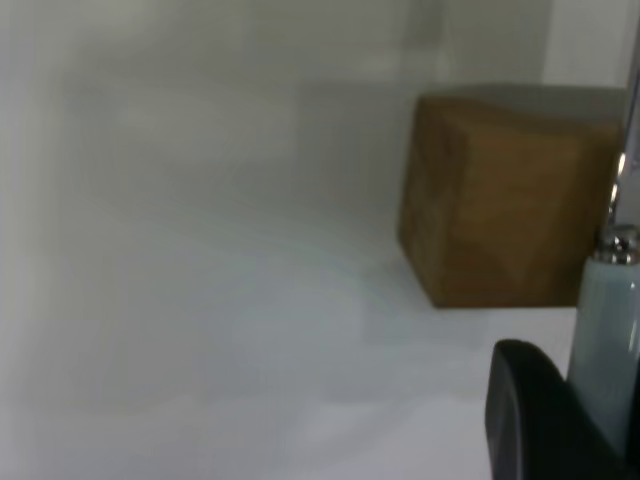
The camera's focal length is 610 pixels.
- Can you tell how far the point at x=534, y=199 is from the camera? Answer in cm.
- about 10 cm
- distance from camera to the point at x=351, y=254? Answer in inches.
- about 5 in
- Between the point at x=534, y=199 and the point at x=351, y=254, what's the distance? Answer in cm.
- about 5 cm
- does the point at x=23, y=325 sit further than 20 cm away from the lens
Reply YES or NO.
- NO
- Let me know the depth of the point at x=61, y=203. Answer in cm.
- about 12 cm
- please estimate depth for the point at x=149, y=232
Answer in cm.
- about 13 cm
